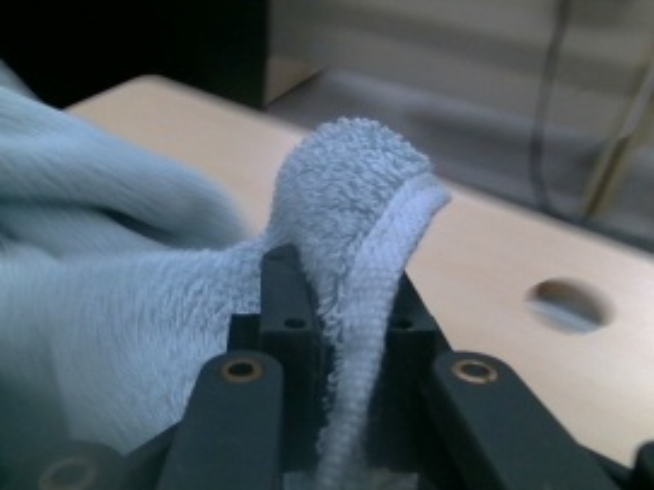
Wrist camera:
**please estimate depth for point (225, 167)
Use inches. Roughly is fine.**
About 20in.

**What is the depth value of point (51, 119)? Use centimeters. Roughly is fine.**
About 18cm.

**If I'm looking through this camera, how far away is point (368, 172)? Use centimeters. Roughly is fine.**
About 12cm.

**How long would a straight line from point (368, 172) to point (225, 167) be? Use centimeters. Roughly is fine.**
About 40cm.

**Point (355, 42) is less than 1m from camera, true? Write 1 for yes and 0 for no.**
0

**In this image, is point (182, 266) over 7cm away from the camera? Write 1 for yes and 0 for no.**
1

